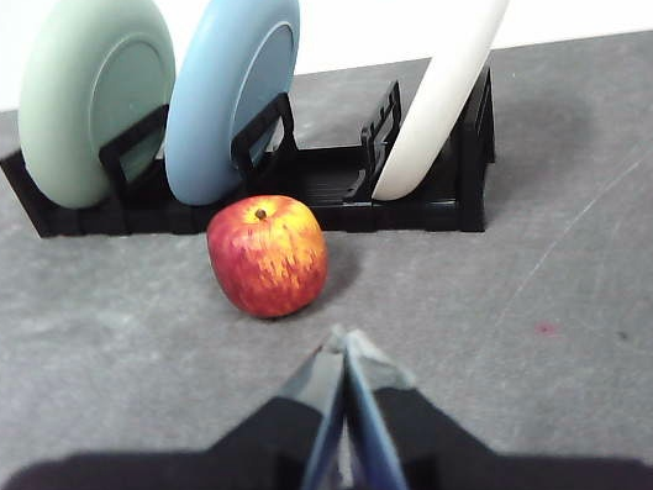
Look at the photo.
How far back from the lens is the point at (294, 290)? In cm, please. Roughly 33.0 cm.
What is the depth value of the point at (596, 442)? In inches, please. Roughly 9.3 in.
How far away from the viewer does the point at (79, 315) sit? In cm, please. Roughly 40.2 cm.
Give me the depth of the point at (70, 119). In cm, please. Roughly 40.9 cm.
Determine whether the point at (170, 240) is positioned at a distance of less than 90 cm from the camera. Yes.
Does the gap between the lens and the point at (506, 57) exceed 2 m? No.
